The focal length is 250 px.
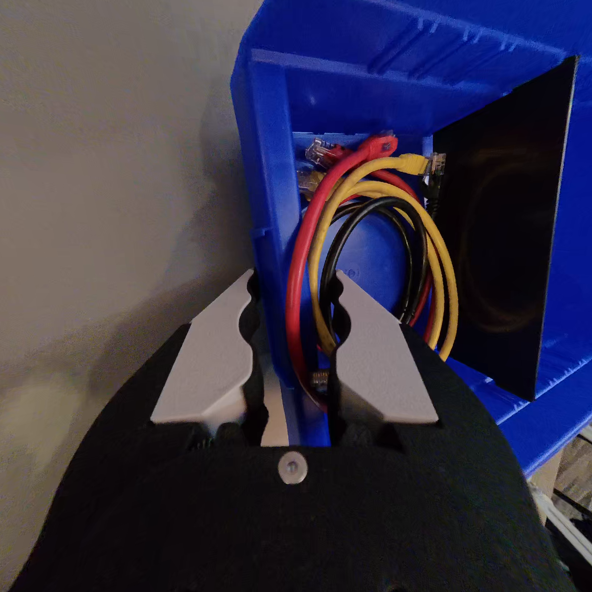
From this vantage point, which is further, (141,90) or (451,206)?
(451,206)

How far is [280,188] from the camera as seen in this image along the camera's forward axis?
10.1 centimetres

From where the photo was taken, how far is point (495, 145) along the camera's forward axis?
15.0 centimetres

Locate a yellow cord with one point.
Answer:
(448, 272)

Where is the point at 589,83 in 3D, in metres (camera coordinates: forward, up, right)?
(0.161, 0.138, 0.190)

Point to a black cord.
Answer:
(421,243)

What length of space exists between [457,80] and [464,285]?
123 millimetres

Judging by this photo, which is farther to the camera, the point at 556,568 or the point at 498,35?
the point at 498,35

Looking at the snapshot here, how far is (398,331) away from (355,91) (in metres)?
0.111

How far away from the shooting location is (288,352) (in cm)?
11.1

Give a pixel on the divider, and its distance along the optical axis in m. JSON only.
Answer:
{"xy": [496, 224], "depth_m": 0.157}

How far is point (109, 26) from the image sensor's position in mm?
107

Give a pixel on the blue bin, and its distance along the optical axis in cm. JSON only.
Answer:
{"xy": [269, 192], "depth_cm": 9.9}

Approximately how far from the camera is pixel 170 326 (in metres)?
0.140

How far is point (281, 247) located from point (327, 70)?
0.072 meters

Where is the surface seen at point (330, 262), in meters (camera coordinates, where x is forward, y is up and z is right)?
(0.124, 0.016, 0.017)

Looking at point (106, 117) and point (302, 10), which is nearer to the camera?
point (302, 10)

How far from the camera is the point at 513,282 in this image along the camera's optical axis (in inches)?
6.06

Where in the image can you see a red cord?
(292,304)

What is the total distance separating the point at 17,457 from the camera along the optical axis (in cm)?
12.2

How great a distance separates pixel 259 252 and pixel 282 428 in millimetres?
139

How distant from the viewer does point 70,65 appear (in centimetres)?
10.4
